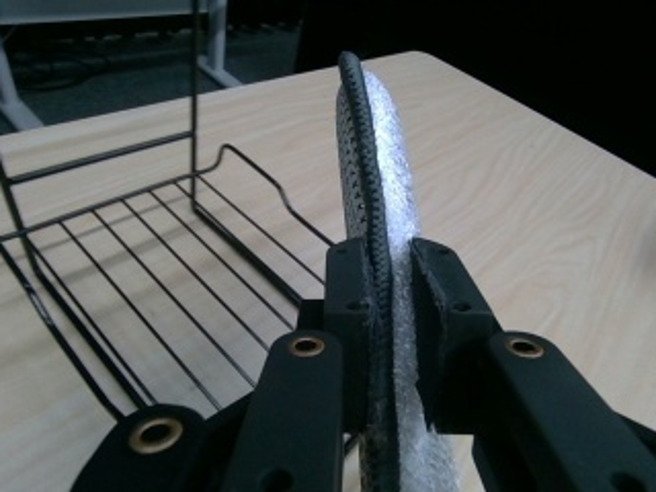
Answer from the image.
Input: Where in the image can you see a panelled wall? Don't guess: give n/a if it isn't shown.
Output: n/a
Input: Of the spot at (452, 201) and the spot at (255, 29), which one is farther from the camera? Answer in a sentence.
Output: Ranking the spot at (255, 29) and the spot at (452, 201) by depth, the farther comes out as the spot at (255, 29).
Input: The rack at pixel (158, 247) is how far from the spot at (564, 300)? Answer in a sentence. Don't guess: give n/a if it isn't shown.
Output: The straight-line distance between the spot at (564, 300) and the rack at pixel (158, 247) is 30.1 centimetres.
